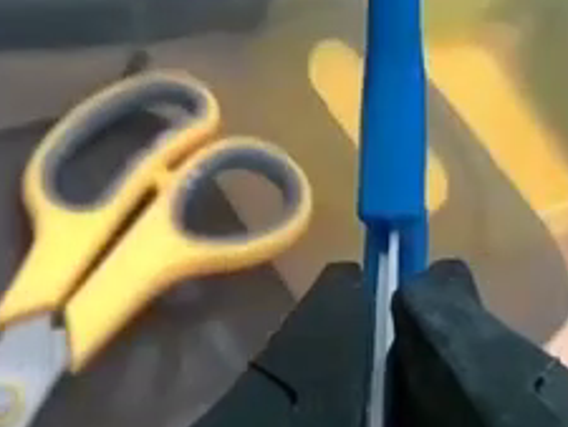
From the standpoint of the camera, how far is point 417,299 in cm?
9.3

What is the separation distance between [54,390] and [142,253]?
0.04 m

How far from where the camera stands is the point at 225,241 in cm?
22.1

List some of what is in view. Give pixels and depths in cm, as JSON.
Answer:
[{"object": "thin blue-handled brush", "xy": [390, 64], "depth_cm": 12.6}]

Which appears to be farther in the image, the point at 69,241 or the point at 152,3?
the point at 152,3

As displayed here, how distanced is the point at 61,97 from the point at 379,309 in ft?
0.59

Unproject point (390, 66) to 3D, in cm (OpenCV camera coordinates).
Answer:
(1.6, -2.3, 12.5)

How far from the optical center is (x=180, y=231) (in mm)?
219

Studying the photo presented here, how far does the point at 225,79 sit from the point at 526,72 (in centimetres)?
20.5

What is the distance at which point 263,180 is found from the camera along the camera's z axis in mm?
246

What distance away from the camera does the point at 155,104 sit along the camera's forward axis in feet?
0.82

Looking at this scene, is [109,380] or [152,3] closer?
[109,380]

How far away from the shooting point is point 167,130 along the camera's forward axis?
9.76 inches

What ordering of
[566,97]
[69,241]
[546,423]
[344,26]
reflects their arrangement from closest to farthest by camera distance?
[546,423] < [69,241] < [344,26] < [566,97]

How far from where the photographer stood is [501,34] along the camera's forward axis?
1.333 ft

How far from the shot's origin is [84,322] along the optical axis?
0.20m

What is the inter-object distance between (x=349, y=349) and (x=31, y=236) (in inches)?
6.23

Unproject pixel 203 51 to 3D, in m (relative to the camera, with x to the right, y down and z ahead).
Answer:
(-0.026, -0.052, 0.262)
